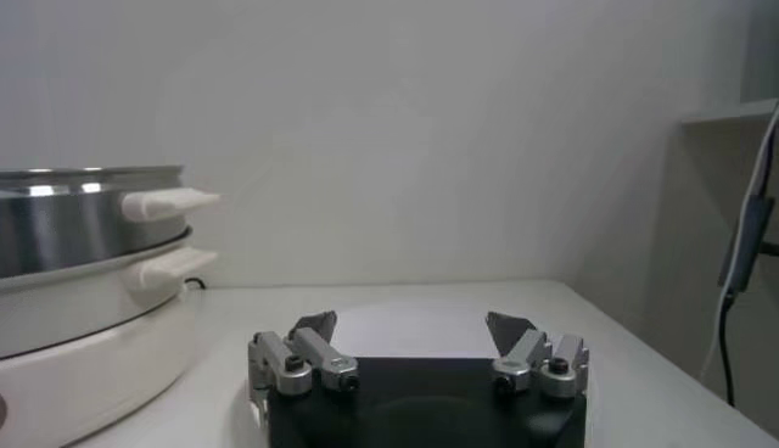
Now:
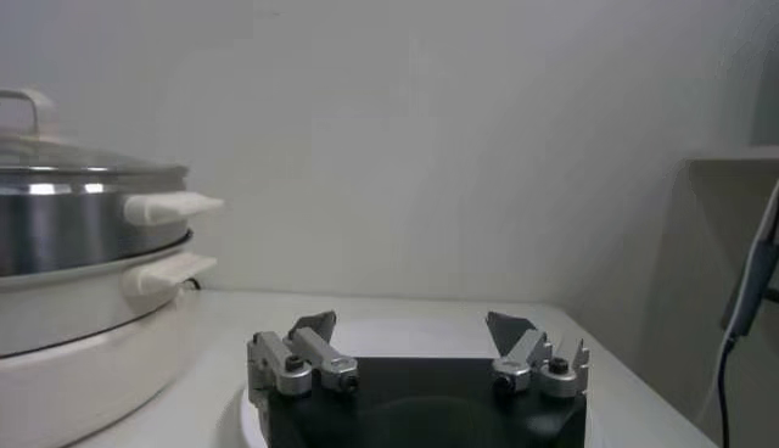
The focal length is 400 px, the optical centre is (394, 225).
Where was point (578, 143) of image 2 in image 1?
[568, 115]
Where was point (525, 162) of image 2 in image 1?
[516, 138]
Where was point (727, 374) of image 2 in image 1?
[730, 332]
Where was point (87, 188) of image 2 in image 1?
[84, 188]
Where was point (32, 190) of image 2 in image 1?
[31, 192]
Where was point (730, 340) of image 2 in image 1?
[728, 296]
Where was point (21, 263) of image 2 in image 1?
[26, 262]
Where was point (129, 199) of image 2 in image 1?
[126, 196]
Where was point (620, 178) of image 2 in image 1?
[612, 147]
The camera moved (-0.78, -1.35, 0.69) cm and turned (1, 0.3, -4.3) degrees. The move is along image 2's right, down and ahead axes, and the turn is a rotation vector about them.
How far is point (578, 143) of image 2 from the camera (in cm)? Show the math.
Match in image 1: (568, 115)
Lens distortion: small
With the camera's turn undone = (568, 115) rotated by (-1, -0.3, 4.3) degrees = (572, 136)
Parallax in y = 136 − 143 = -7 px, too small to triangulate
Depth by eye ≈ 66.2 cm
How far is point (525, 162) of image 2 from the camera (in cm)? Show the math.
Match in image 1: (516, 138)
Lens distortion: small
With the camera's turn undone = (516, 138) rotated by (-1, -0.3, 4.3) degrees = (519, 155)
Parallax in y = 155 − 162 = -7 px, too small to triangulate
Depth by eye ≈ 66.7 cm
